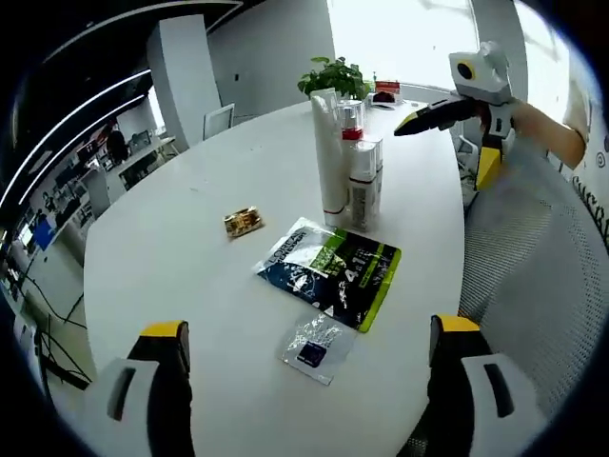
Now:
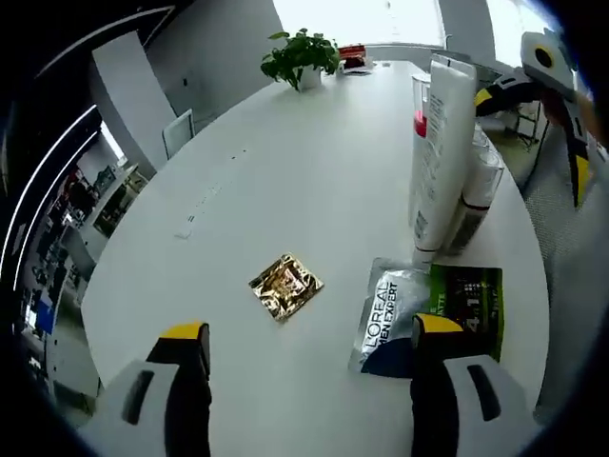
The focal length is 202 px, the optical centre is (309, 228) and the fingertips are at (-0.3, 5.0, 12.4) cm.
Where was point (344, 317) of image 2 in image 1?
[266, 243]
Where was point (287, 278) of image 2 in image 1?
[246, 218]
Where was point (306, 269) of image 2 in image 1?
[259, 215]
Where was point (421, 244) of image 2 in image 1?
[324, 206]
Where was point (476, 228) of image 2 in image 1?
[366, 203]
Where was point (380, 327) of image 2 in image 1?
[282, 253]
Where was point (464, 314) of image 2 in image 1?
[347, 266]
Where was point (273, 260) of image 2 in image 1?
[244, 208]
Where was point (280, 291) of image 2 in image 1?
[239, 223]
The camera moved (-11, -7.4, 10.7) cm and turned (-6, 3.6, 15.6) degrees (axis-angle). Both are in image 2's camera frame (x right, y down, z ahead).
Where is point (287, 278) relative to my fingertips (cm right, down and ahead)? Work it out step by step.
In image 1: (246, 218)
Lens distortion: small
Corrected for the turn = (246, 218) rotated by (6, -3.6, -15.6) degrees = (228, 216)
Parallax in y = 216 - 278 = -62 px
Pixels from centre = 216 - 228 = -12 px
Depth = (focal length * move down - pixels from centre * move ahead) / parallax = (202 * (-7.4) - (-12) * 10.7) / (-62) = (-1494.8 - (-128.4)) / (-62) = -1366.4 / (-62) = 22.0 cm
Right of the camera ~ -2.5 cm
Down from the camera ~ 5.6 cm
From the fingertips = (right, down, depth) - fingertips = (-2.5, 5.6, 22.0) - (-0.3, 5.0, 12.4) = (-2.2, 0.6, 9.6) cm
Would the fingertips close on that exact spot? no
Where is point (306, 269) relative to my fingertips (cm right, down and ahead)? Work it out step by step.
In image 1: (259, 215)
Lens distortion: small
Corrected for the turn = (259, 215) rotated by (6, -3.6, -15.6) degrees = (240, 210)
Parallax in x = 240 - 306 = -66 px
Pixels from centre = 240 - 309 = -69 px
Depth = (focal length * move right - pixels from centre * move ahead) / parallax = (202 * (-11) - (-69) * 10.7) / (-66) = (-2222 - (-738.3)) / (-66) = -1483.7 / (-66) = 22.5 cm
Right of the camera ~ -0.3 cm
Down from the camera ~ 4.7 cm
From the fingertips = (right, down, depth) - fingertips = (-0.3, 4.7, 22.5) - (-0.3, 5.0, 12.4) = (0.0, -0.3, 10.1) cm
Would the fingertips close on that exact spot? no
